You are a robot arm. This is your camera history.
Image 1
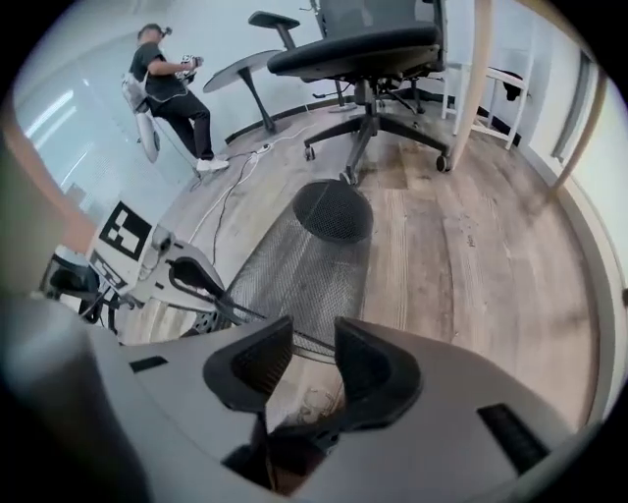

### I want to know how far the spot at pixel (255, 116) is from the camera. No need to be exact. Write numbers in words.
one hundred sixty-four centimetres

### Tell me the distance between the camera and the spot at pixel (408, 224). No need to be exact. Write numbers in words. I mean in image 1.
thirty-eight centimetres

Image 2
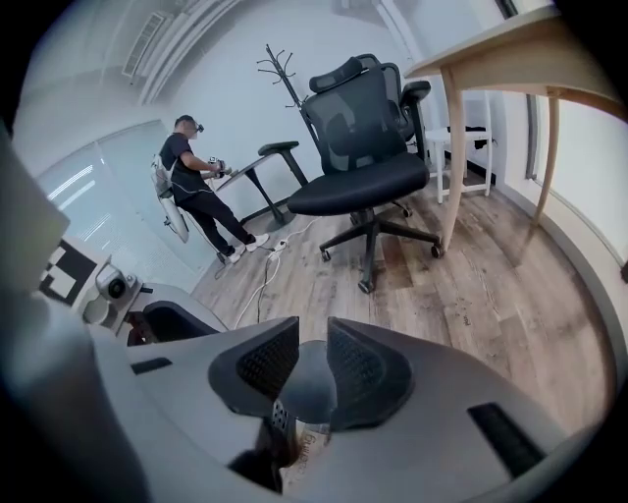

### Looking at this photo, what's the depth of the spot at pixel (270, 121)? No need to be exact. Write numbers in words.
one hundred forty-three centimetres

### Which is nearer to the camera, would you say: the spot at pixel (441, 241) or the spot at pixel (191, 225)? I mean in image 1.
the spot at pixel (441, 241)

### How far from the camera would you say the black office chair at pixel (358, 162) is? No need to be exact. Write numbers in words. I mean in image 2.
seventy-two centimetres

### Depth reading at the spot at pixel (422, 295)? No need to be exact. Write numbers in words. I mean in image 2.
fifty-two centimetres

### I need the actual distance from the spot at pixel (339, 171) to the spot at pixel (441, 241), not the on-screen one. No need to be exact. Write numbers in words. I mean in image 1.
forty-seven centimetres

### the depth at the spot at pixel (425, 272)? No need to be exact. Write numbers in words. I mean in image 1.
thirty centimetres

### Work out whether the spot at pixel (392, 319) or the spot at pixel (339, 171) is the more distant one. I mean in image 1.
the spot at pixel (339, 171)

